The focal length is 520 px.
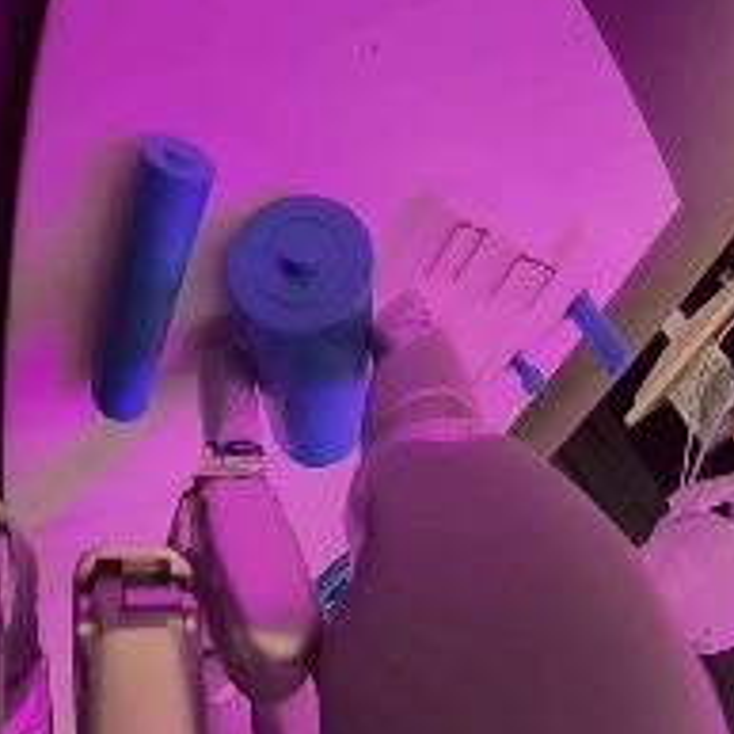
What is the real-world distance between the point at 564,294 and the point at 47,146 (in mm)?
255

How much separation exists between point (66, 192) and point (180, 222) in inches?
0.90

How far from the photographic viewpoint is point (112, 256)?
98 millimetres

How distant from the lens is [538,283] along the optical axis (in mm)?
196

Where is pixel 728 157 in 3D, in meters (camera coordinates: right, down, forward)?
(0.292, -0.150, 0.358)

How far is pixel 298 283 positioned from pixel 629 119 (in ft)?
0.582

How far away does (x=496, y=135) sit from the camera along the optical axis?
6.16 inches

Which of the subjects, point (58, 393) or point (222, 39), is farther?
point (58, 393)

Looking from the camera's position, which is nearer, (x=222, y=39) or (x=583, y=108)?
(x=222, y=39)

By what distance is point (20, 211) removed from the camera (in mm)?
79

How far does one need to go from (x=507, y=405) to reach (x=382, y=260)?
21.4 cm

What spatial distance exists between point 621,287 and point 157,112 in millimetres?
379

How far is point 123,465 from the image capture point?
0.455ft

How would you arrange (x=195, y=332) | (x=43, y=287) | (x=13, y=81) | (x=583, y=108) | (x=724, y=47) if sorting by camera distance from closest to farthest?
(x=13, y=81) < (x=43, y=287) < (x=195, y=332) < (x=583, y=108) < (x=724, y=47)

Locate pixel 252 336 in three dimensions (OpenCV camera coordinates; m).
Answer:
(-0.026, -0.006, 0.115)

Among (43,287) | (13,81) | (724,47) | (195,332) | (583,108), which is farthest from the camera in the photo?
(724,47)

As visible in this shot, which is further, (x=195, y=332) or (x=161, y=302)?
(x=195, y=332)

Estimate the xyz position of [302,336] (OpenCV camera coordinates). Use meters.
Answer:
(-0.014, -0.005, 0.110)

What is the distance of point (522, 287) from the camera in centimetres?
19.0

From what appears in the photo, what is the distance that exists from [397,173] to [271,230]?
1.68 inches

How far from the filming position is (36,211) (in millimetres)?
81

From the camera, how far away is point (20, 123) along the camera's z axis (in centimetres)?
7.4

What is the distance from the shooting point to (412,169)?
0.468 ft
